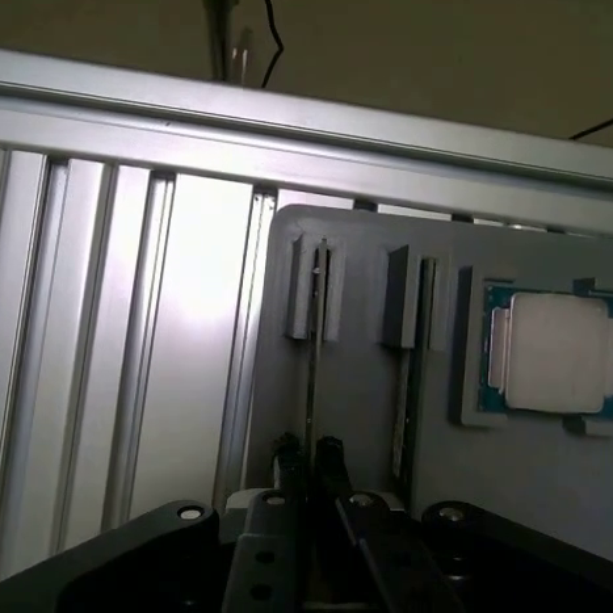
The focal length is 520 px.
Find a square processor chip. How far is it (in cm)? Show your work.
Position in the image: (550, 349)
Opposite edges: (547, 413), (554, 293)
Size in pixels = sqrt((554 - 547)^2 + (413 - 293)^2) = 120 px
Physical size: about 4.3 cm
Distance = focal length * physical size / size in pixels = 520 * 4.3 / 120 = 18.6 cm
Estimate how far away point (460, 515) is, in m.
0.10
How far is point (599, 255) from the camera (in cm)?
20.0
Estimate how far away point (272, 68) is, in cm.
103.9
